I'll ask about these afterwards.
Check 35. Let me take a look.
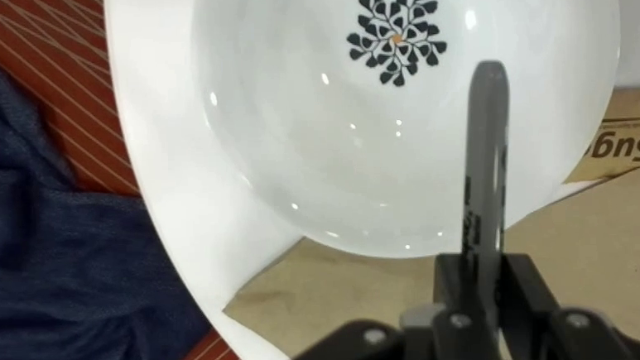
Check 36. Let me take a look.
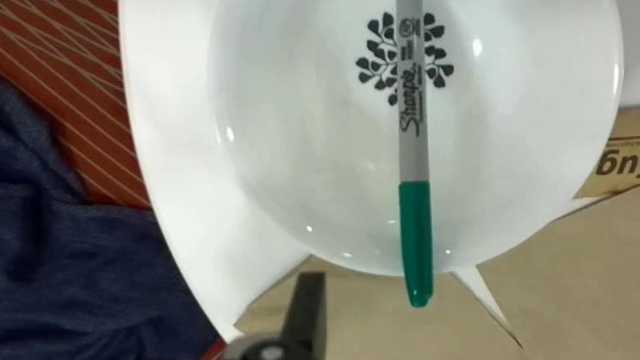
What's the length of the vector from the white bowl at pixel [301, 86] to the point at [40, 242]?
Between the white bowl at pixel [301, 86] and the point at [40, 242], the distance is 0.449 m.
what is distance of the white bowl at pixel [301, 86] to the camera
From the lens, the white bowl at pixel [301, 86] is about 0.267 m away.
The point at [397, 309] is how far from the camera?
Looking through the camera, the point at [397, 309] is about 0.332 m away.
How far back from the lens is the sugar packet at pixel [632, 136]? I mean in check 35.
The camera depth at the sugar packet at pixel [632, 136] is 0.280 m.
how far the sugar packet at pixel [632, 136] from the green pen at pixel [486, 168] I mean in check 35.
The real-world distance between the sugar packet at pixel [632, 136] and the green pen at pixel [486, 168] is approximately 0.156 m.
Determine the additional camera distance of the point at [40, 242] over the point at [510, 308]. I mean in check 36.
The point at [40, 242] is farther from the camera than the point at [510, 308] by 0.289 m.
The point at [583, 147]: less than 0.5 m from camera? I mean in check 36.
Yes
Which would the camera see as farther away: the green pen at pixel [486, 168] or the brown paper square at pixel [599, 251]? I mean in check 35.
Given the green pen at pixel [486, 168] and the brown paper square at pixel [599, 251], the farther one from the lens is the brown paper square.
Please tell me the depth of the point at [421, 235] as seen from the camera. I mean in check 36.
The range from the camera to the point at [421, 235] is 0.240 m.
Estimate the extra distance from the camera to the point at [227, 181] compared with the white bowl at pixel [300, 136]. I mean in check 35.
From the viewpoint, the point at [227, 181] is farther than the white bowl at pixel [300, 136] by approximately 0.046 m.
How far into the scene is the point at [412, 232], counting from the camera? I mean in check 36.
The camera's distance to the point at [412, 232] comes out to 0.240 m.
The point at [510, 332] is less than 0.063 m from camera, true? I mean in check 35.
No
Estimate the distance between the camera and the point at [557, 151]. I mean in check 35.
From the lens, the point at [557, 151] is about 0.227 m away.
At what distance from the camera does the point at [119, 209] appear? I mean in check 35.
The depth of the point at [119, 209] is 0.622 m.
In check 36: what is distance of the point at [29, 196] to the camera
The camera is separated from the point at [29, 196] by 0.599 m.
